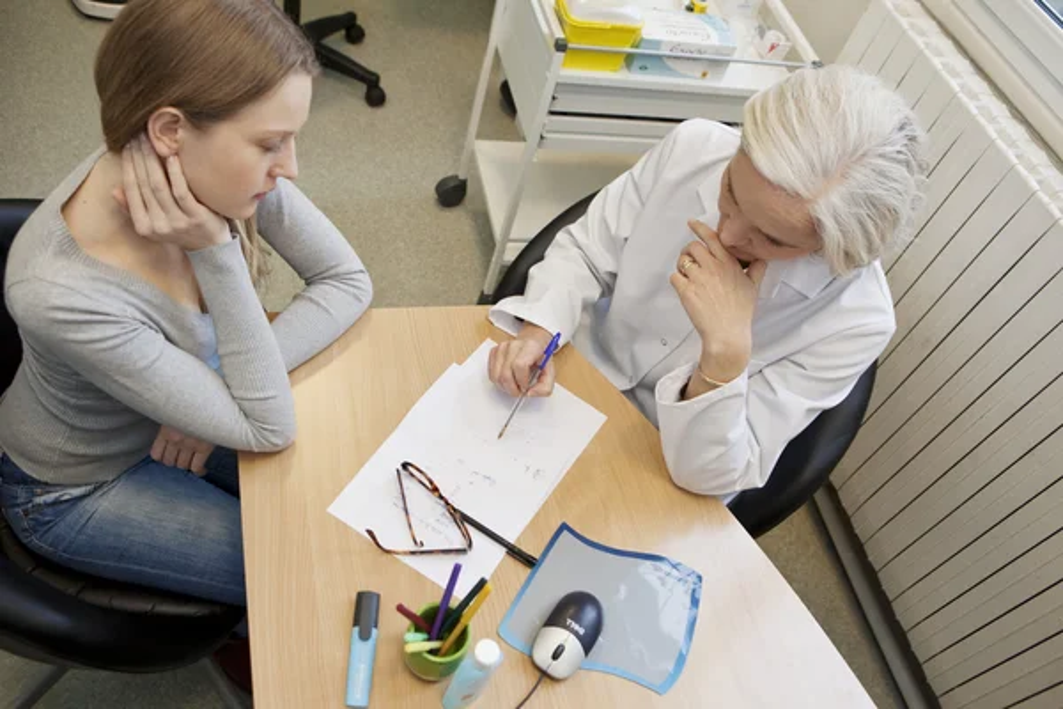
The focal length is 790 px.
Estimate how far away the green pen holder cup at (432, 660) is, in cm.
84.6
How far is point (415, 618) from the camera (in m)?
0.852
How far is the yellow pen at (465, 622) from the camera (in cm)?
82.7
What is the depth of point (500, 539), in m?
1.003
